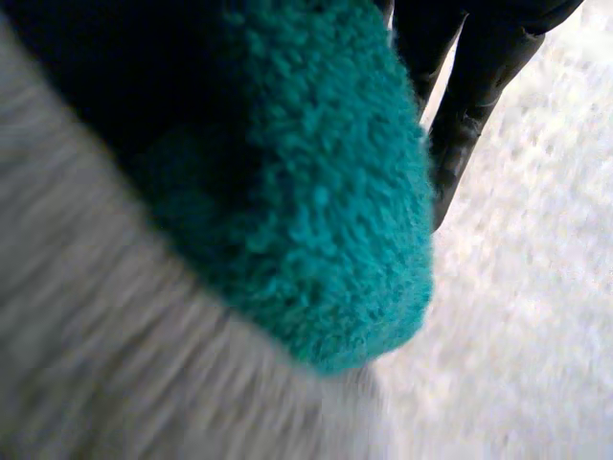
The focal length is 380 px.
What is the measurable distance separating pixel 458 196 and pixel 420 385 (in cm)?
25.0

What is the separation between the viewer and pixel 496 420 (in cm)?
46.1

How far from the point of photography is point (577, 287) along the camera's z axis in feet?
1.627

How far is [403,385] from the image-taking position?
1.517 ft

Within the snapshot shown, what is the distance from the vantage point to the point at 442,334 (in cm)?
47.6

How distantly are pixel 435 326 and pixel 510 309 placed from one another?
10.4 centimetres

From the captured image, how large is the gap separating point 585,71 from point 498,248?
12.25 inches

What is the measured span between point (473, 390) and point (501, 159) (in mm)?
310

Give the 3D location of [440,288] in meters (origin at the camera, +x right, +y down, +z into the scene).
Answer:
(0.177, 0.080, 0.486)

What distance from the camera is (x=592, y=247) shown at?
50.7 cm

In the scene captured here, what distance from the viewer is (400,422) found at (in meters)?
0.454

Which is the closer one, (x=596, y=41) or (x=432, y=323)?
(x=432, y=323)

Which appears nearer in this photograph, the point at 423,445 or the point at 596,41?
the point at 423,445

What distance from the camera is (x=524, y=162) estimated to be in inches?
20.66

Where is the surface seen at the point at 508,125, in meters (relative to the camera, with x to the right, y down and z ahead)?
(0.292, -0.145, 0.534)

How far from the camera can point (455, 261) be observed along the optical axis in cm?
49.4

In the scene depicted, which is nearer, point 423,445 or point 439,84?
point 423,445

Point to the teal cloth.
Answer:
(315, 192)
